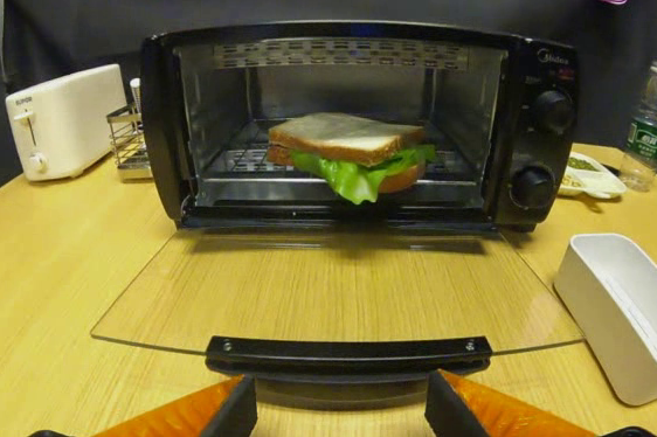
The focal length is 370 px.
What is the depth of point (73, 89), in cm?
36.9
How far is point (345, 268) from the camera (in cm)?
28.5
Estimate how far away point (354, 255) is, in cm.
29.8
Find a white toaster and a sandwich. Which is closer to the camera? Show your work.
White toaster: pixel (56, 111), depth ≈ 35.7 cm
Sandwich: pixel (368, 154), depth ≈ 25.8 cm
Comparison: 25.8 < 35.7
Answer: sandwich
